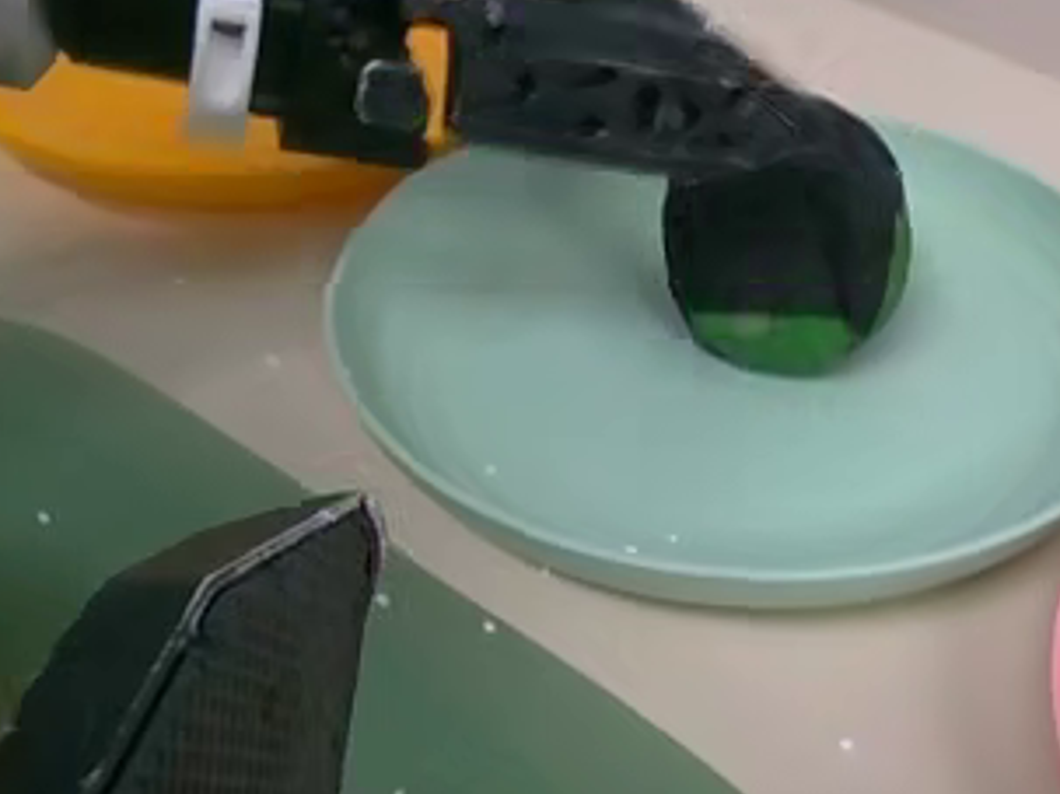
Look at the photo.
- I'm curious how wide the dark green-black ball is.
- 56 mm
